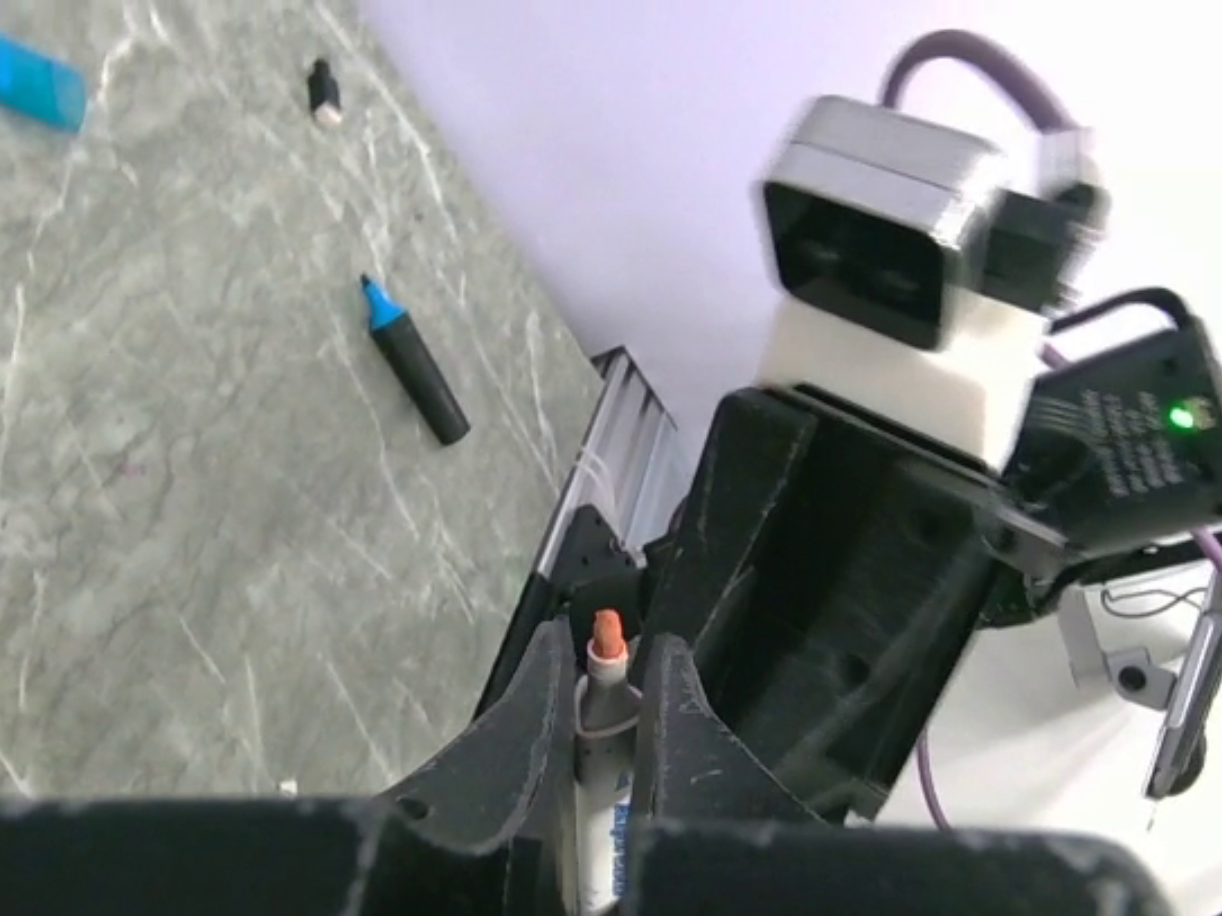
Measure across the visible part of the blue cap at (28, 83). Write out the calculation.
True size ≈ 2.4 cm
Edges: (16, 111), (42, 54)
Size in the image = √((42 - 16)² + (111 - 54)²) = 63 px
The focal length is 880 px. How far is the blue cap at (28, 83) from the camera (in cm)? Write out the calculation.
Distance = focal length × true size / size in the image = 880 × 2.4 / 63 = 33.5 cm
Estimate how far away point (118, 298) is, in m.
0.342
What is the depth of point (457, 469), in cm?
50.3
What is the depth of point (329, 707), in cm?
37.5
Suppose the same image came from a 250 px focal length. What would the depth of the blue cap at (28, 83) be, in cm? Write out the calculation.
Distance = focal length × true size / size in the image = 250 × 2.4 / 63 = 9.5 cm
